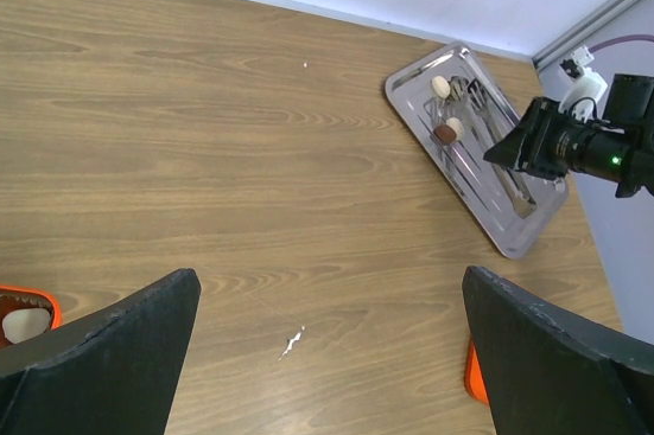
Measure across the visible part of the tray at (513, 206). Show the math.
True size ~ 35.1 cm
Edge pixels: (419, 61), (543, 229)
Size in pixels = sqrt((543 - 419)**2 + (229 - 61)**2) = 209 px
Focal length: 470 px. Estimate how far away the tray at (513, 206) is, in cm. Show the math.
Distance = focal length * true size / size in pixels = 470 * 35.1 / 209 = 78.9 cm
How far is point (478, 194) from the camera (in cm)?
74.1
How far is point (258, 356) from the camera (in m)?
0.496
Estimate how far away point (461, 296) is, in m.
0.656
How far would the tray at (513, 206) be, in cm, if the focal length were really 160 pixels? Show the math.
Distance = focal length * true size / size in pixels = 160 * 35.1 / 209 = 26.9 cm
